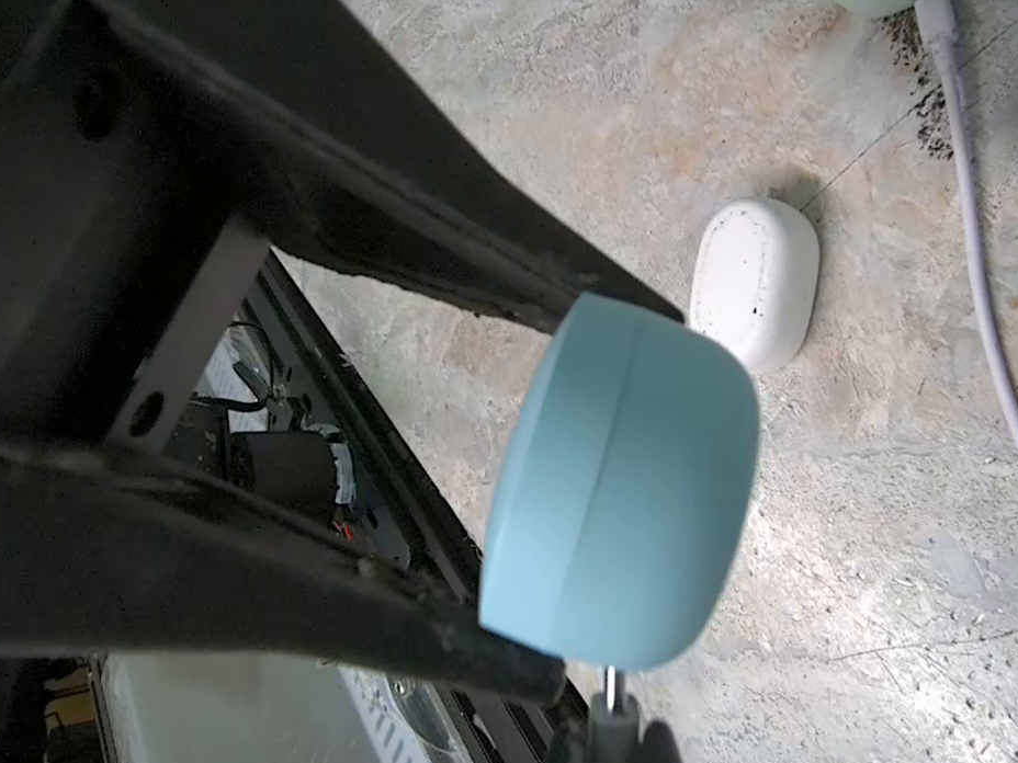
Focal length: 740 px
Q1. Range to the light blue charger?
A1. approx. 7.6 centimetres

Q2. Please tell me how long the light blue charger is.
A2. approx. 3.7 centimetres

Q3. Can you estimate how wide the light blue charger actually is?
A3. approx. 2.6 centimetres

